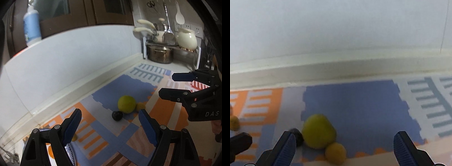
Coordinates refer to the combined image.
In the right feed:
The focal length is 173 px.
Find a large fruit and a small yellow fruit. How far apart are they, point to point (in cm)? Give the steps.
Large fruit: pixel (319, 131), depth ≈ 21.6 cm
Small yellow fruit: pixel (335, 153), depth ≈ 20.9 cm
Offset across the image ≈ 3.5 cm
Depth offset = 21.6 − 20.9 = 0.7 cm
Straight-line distance = √(offset across the image² + depth offset²) = √(3.5² + 0.7²) = 3.6 cm
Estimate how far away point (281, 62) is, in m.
0.37
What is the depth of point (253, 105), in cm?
32.0
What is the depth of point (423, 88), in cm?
35.1
